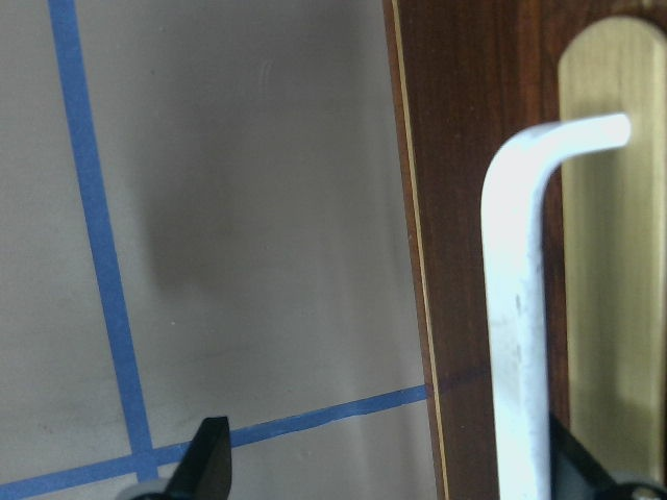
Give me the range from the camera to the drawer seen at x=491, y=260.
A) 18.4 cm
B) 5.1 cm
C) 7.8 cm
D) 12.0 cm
D)
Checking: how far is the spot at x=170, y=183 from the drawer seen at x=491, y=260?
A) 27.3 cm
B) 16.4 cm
B)
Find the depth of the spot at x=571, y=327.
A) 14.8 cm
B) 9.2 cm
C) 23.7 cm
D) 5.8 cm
A)
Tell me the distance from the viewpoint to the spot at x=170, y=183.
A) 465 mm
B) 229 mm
B)
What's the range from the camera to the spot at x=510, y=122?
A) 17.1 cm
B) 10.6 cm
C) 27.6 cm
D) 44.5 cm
A)
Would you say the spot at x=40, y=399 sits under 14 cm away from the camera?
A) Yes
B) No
B)
